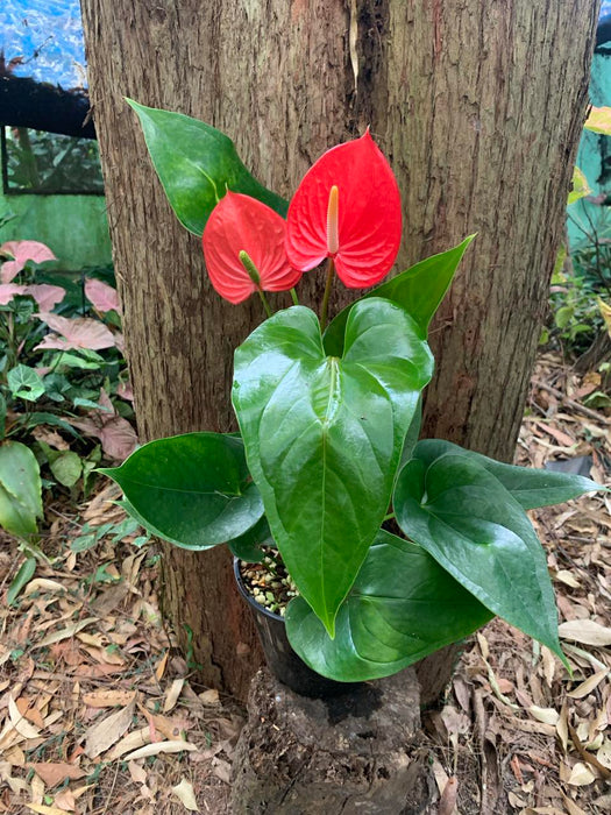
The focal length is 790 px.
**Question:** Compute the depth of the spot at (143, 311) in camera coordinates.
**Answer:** approx. 755 millimetres

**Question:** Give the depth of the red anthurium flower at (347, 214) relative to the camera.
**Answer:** approx. 555 millimetres

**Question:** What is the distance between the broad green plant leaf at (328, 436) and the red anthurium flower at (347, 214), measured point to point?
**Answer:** approx. 175 millimetres

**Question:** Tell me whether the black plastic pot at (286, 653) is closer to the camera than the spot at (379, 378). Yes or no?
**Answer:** no

